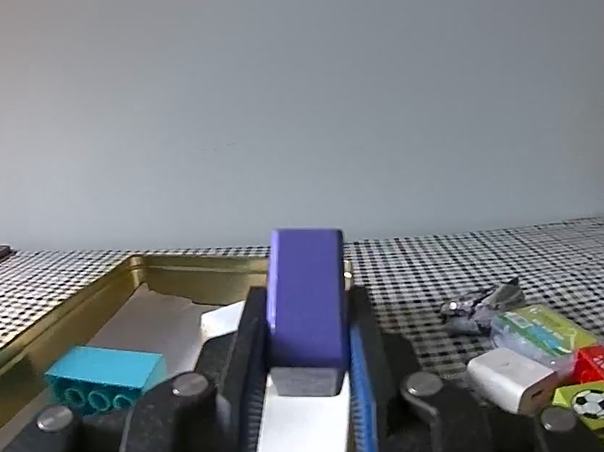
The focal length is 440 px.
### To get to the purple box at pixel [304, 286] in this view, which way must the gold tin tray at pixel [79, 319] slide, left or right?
right

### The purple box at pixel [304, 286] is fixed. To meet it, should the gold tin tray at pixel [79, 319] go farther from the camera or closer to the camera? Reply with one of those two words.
closer

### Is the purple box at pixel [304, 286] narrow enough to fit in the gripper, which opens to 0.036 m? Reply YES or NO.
YES.

